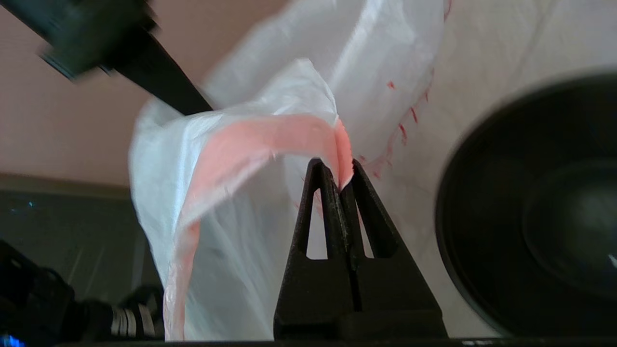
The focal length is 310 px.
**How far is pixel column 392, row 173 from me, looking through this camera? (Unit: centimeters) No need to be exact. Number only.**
69

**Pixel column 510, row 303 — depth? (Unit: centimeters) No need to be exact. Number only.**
32

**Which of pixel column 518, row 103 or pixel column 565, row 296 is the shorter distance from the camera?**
pixel column 518, row 103

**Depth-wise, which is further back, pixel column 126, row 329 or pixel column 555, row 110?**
pixel column 126, row 329

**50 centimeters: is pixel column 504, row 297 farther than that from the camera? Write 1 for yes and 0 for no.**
0

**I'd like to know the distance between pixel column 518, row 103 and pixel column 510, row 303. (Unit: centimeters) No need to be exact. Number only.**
21

